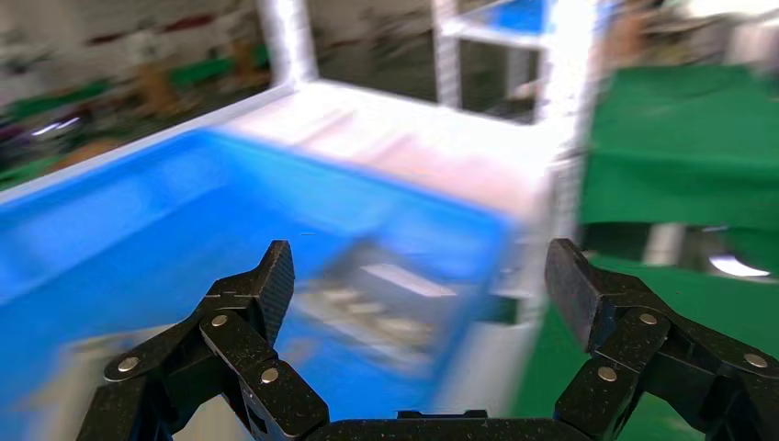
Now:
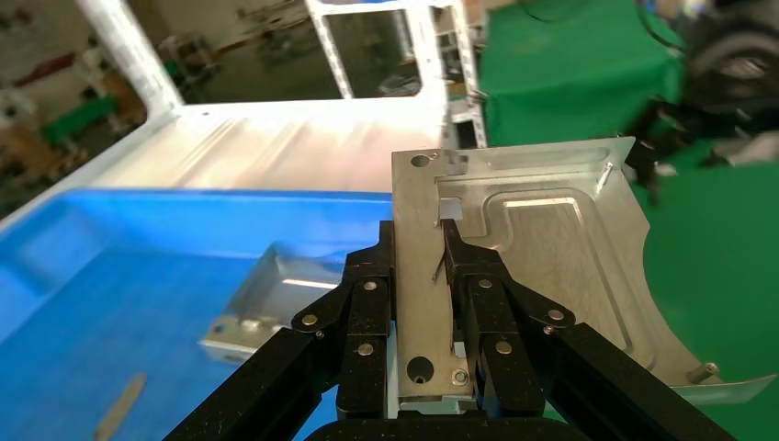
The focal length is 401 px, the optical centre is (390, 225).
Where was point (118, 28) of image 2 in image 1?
[278, 2]
